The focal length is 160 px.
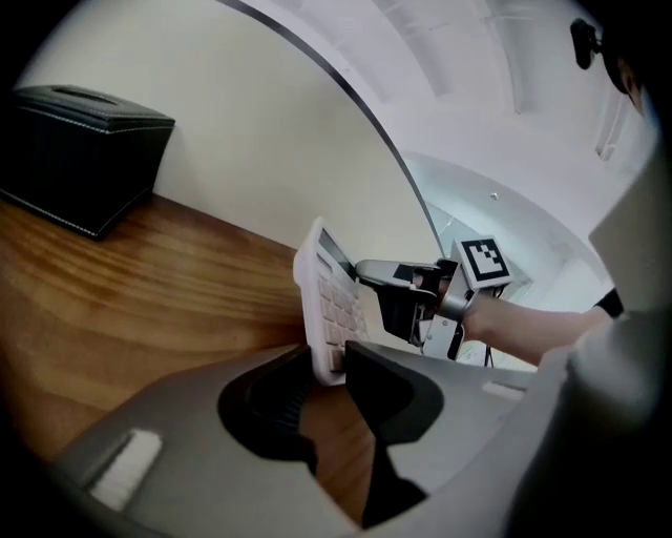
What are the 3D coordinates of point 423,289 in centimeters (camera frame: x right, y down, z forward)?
(10.8, 2.7, 17.6)

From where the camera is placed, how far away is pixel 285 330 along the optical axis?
0.473 ft

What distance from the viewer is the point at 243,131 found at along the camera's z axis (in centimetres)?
14.2

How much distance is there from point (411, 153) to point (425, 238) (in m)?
2.594

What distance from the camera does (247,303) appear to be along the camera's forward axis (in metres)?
0.137

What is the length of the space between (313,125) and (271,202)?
0.125 meters

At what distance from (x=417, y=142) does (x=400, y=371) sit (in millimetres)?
3149

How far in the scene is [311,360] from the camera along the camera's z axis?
0.097 m

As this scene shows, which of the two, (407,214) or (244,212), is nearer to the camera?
(244,212)

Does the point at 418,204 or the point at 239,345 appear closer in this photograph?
the point at 239,345

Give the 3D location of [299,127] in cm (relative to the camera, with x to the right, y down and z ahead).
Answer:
(-4.6, -18.4, 16.7)

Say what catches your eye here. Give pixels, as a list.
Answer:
- calculator (331, 299)

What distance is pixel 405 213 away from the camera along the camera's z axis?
36.0 cm

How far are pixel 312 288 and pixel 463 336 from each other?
17.1 centimetres

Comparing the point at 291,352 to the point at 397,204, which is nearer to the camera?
the point at 291,352

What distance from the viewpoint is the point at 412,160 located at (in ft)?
7.179

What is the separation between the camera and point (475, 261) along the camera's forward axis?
14.3 centimetres

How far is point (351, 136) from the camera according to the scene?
0.198 meters
